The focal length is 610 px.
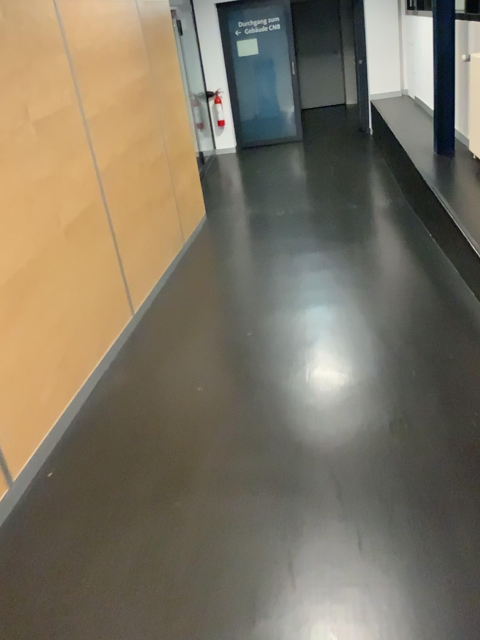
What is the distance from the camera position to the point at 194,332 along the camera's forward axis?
3.58 m

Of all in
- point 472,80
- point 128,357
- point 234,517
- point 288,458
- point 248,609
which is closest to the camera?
point 248,609

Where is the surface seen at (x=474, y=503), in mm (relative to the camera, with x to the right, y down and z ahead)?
(747, 584, 1952)

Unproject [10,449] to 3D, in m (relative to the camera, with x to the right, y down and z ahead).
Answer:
(-0.84, 0.47, 2.27)

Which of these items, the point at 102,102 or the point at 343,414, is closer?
the point at 343,414

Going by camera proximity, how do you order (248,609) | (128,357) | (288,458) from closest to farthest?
(248,609) → (288,458) → (128,357)

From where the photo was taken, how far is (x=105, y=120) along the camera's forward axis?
11.6 feet

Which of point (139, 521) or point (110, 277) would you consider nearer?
point (139, 521)

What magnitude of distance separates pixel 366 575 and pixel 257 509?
46cm

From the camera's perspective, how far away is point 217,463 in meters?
2.37

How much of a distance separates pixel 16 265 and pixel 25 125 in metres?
0.63

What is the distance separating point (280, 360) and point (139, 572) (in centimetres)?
142

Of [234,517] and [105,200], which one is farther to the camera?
[105,200]

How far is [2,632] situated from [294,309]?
93.3 inches

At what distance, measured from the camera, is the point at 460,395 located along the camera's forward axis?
255 centimetres

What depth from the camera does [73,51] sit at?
3.13m

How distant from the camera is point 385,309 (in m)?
3.50

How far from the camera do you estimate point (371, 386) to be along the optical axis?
8.93 ft

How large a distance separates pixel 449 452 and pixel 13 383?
164cm

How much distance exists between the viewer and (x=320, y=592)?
172 cm

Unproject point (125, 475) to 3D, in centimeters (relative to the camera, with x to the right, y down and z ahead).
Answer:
(-44, 59, 237)

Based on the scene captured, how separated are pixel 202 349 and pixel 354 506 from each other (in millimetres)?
1521

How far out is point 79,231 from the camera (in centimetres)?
306
